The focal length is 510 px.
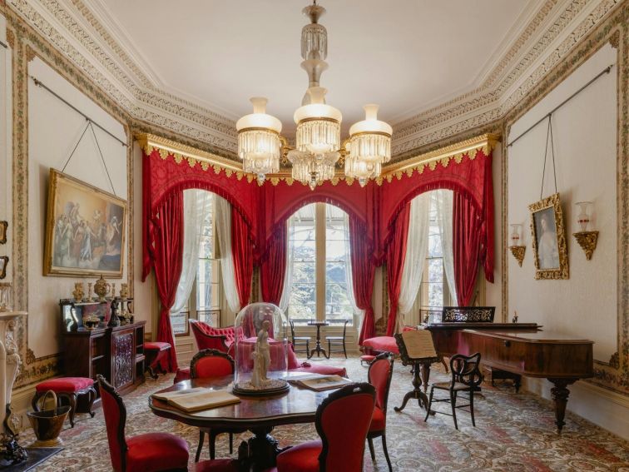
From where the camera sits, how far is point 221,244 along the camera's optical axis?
9406 millimetres

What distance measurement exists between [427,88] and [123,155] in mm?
4581

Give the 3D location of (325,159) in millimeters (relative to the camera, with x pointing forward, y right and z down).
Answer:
(4809, 106, -723)

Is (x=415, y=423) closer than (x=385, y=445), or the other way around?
(x=385, y=445)

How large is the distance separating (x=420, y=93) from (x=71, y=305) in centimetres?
575

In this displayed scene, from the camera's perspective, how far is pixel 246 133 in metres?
4.89

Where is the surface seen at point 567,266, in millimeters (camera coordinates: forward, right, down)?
(5605, 2788, 339)

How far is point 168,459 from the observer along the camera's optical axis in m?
3.01

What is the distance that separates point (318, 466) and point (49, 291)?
384cm

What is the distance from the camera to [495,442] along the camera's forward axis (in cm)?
460

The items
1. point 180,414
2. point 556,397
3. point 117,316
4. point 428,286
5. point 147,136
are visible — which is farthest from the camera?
point 428,286

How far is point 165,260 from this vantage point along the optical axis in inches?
315

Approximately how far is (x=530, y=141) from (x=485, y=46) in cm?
134

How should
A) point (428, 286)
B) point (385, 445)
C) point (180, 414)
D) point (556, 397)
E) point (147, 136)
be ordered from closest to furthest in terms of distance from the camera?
point (180, 414), point (385, 445), point (556, 397), point (147, 136), point (428, 286)

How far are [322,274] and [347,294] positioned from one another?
0.64 m

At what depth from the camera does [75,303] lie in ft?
18.5

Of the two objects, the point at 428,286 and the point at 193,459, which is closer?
the point at 193,459

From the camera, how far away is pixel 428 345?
5.50m

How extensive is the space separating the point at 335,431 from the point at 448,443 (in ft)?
7.63

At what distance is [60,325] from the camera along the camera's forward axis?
5.52 metres

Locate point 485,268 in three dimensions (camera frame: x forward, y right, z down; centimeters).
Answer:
(769, 258, 49)

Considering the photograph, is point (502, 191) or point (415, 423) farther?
point (502, 191)

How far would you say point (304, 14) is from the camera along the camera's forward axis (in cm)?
526
